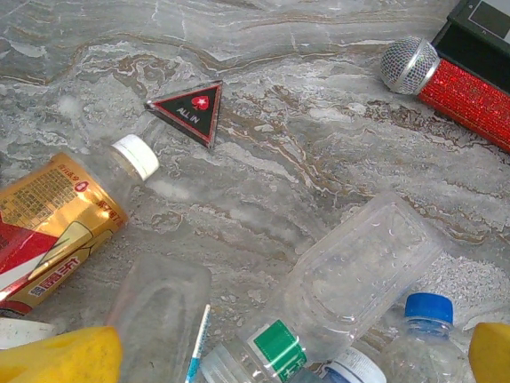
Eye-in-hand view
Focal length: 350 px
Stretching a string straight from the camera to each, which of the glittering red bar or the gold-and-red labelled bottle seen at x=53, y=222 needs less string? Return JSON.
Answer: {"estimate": "the gold-and-red labelled bottle"}
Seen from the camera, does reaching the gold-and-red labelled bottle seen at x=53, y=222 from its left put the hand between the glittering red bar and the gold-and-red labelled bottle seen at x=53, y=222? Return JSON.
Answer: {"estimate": "no"}
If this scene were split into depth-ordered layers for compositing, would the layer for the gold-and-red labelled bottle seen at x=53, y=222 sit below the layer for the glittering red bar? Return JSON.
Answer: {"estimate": "no"}
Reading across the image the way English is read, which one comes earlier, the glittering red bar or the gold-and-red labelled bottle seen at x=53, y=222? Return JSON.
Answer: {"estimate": "the gold-and-red labelled bottle"}
